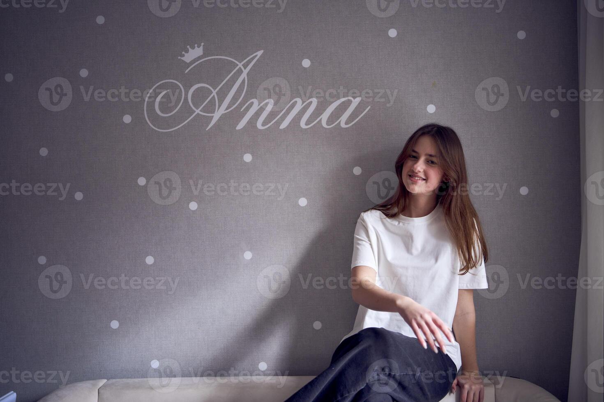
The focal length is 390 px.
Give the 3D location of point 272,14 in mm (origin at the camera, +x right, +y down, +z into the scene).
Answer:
(-115, -721, 1496)

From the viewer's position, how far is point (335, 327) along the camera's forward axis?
1509 millimetres

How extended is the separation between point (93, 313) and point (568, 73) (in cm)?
205

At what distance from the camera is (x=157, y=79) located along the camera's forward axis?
151cm

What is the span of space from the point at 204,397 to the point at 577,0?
203 centimetres

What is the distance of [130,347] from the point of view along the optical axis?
1533 millimetres

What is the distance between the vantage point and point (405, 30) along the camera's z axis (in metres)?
1.48

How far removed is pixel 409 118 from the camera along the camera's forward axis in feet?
4.87

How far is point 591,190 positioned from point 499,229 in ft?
1.04

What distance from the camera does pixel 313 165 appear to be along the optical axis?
150 cm

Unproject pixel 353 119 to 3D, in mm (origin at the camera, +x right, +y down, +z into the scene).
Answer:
(198, -315, 1491)

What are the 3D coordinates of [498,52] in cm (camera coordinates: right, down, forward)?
(74, -57, 147)

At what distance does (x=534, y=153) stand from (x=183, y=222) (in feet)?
4.50

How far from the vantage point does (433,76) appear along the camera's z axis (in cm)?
148

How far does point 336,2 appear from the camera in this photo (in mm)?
1488

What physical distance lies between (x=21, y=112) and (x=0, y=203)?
371 millimetres

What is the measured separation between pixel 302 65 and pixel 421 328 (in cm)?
102

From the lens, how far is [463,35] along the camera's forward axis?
4.83 feet
